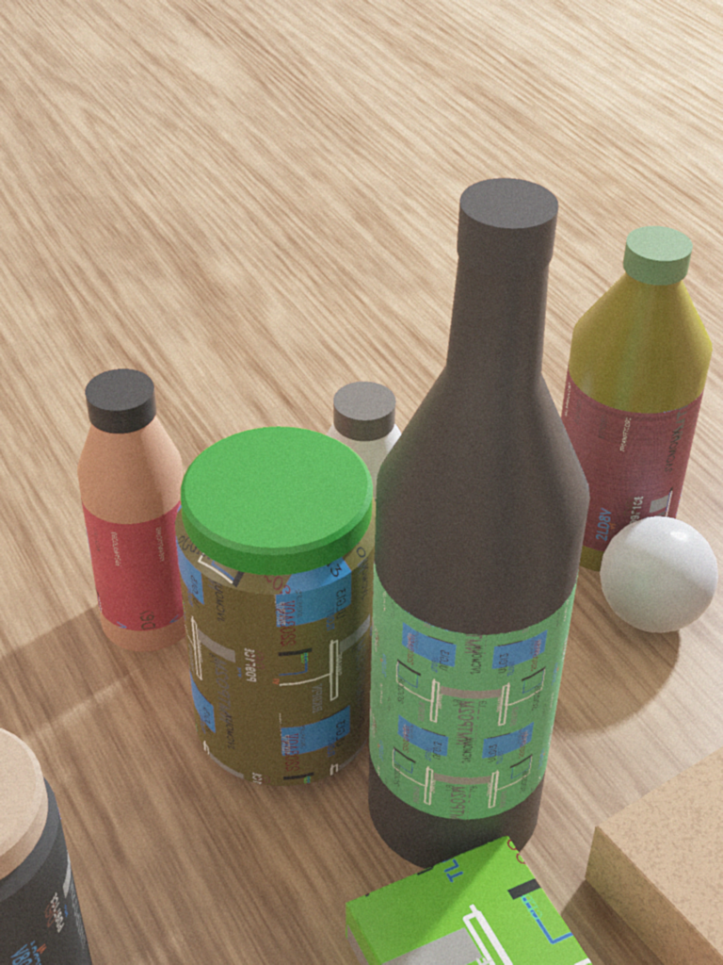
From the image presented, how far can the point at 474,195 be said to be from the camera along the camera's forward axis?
16.70 inches

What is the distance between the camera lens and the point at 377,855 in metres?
0.60

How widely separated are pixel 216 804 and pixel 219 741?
29 mm

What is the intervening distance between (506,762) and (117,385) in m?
0.23

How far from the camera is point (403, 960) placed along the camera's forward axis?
1.750 ft

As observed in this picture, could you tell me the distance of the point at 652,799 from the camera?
57.6cm

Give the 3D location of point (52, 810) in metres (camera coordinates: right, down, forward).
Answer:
(-0.104, 0.110, 0.470)

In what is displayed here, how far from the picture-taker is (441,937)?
0.54m

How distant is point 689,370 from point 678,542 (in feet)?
0.27

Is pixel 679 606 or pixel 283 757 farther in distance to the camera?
pixel 679 606

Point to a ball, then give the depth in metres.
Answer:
[659, 575], 0.660 metres

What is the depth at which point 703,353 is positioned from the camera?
0.66 meters

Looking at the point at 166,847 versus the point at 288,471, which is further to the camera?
the point at 166,847

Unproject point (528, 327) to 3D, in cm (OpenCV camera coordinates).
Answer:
(5.2, -4.8, 43.7)

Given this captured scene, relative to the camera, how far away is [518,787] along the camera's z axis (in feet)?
1.85

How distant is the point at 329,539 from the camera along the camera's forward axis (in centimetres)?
53.4

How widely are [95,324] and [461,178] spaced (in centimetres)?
31.1
